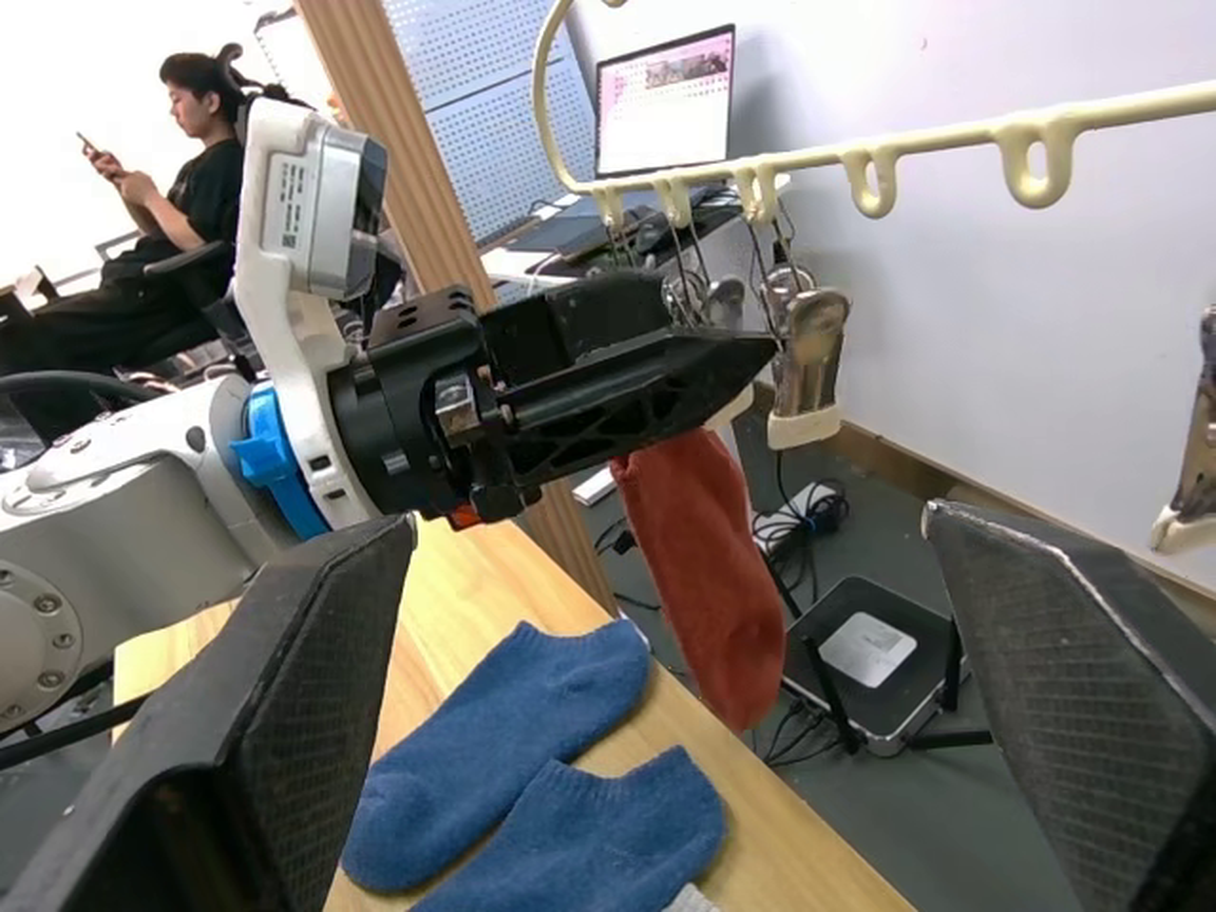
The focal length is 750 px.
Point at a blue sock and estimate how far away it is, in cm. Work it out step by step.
Location: (542, 698)
Edge pixels: (348, 874), (626, 621)
Size in the image = √((626 - 348)² + (874 - 621)²) = 376 px
Physical size ≈ 18.9 cm
Depth = focal length × physical size / size in the image = 750 × 18.9 / 376 = 37.7 cm
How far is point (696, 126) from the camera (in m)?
1.277
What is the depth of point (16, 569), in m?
0.186
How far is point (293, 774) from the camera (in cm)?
6.8
